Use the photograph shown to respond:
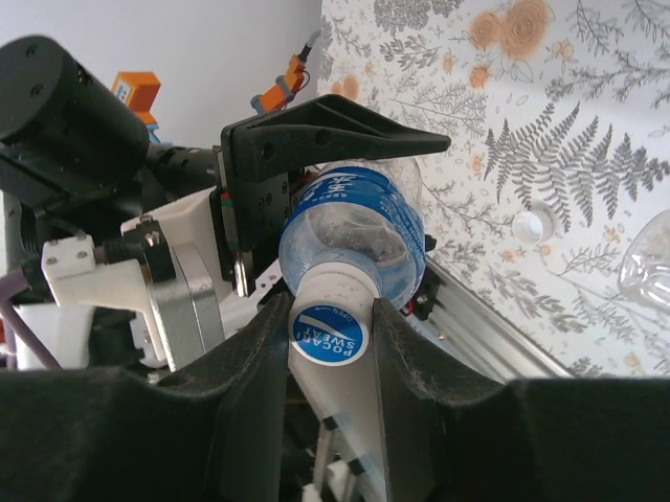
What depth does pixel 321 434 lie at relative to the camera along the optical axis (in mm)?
918

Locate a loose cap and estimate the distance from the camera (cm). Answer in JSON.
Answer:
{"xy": [534, 223], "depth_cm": 36.5}

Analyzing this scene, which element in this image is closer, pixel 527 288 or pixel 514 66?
pixel 514 66

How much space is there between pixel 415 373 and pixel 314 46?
2.383 ft

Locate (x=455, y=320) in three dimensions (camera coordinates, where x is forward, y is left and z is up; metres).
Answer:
(0.487, -0.141, -0.084)

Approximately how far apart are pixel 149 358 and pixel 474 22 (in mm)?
477

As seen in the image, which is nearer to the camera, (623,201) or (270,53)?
(623,201)

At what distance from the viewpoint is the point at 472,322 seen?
1.517ft

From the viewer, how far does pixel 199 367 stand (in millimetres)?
78

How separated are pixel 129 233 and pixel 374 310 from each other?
0.310 ft

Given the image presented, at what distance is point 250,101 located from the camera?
695 millimetres

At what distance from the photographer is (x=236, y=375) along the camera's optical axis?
0.076m

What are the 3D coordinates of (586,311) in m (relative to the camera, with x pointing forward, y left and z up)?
(0.338, -0.207, -0.051)

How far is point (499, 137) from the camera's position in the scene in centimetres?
38.0

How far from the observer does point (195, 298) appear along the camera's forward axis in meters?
0.154

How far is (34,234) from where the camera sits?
0.242 metres

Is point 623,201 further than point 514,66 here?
No

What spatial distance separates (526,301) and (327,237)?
11.75 inches
